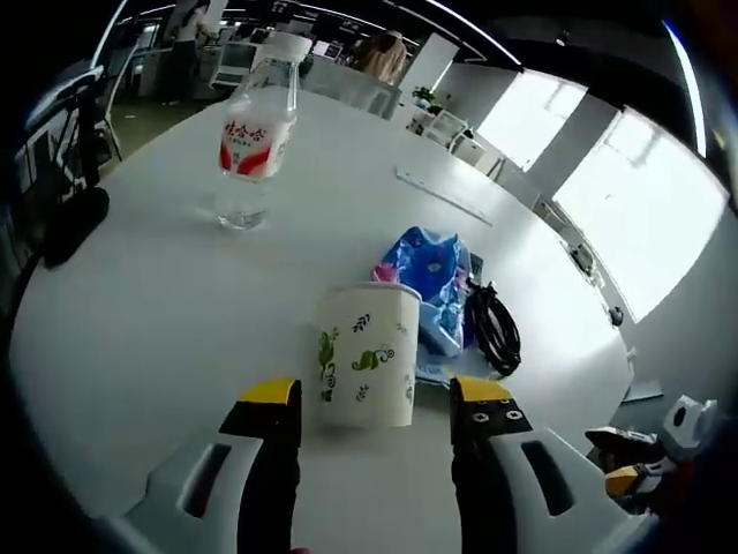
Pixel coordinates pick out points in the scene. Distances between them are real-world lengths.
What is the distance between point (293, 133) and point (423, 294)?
15.46 inches

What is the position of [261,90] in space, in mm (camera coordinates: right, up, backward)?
(-78, 125, -116)

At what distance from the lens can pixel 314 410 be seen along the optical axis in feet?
0.455

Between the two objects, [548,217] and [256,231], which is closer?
[256,231]

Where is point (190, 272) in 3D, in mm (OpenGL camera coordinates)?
(-146, 2, -151)

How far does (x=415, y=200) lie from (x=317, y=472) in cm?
41.2

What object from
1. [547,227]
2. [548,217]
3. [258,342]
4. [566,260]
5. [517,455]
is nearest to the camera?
[517,455]

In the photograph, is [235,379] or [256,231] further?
[256,231]

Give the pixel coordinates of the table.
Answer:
[150,311]

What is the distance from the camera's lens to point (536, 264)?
0.567m

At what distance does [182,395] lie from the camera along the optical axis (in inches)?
3.94

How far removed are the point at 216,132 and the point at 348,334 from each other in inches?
15.74

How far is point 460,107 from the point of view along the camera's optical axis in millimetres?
3981

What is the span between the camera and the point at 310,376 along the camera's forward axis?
15.3 centimetres

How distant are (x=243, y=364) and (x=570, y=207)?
3.038m

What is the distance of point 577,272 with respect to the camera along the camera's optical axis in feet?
3.128

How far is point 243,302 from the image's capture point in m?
0.162

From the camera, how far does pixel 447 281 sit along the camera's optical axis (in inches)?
8.82
